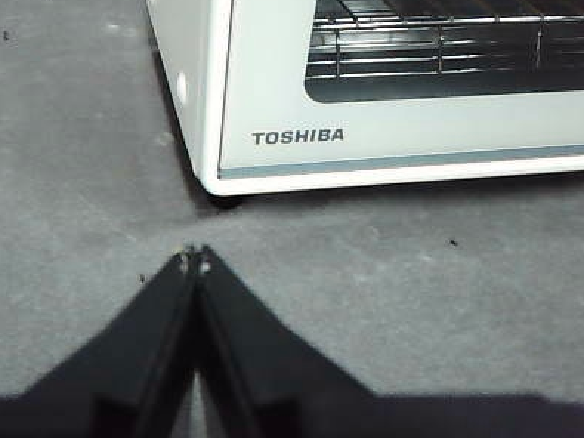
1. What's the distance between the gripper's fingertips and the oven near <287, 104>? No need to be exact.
Something like 16 centimetres.
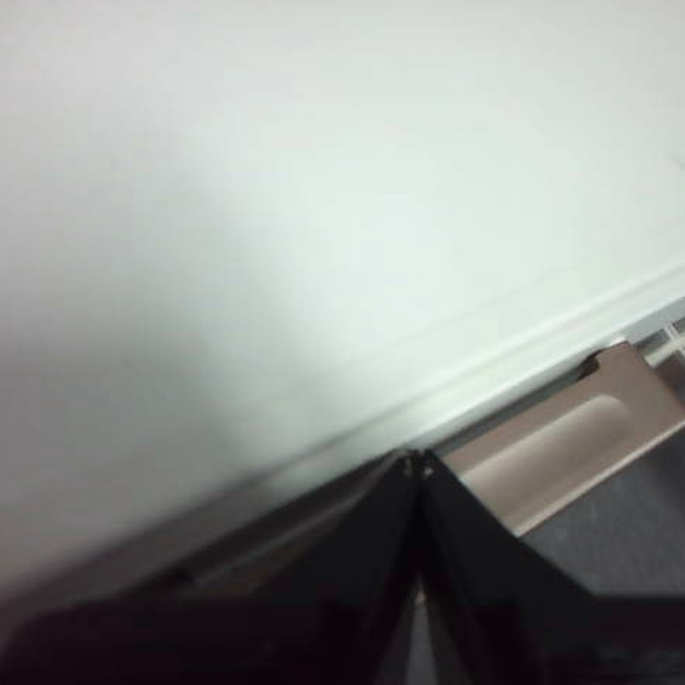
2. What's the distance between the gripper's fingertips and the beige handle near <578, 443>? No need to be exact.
Something like 5 centimetres.
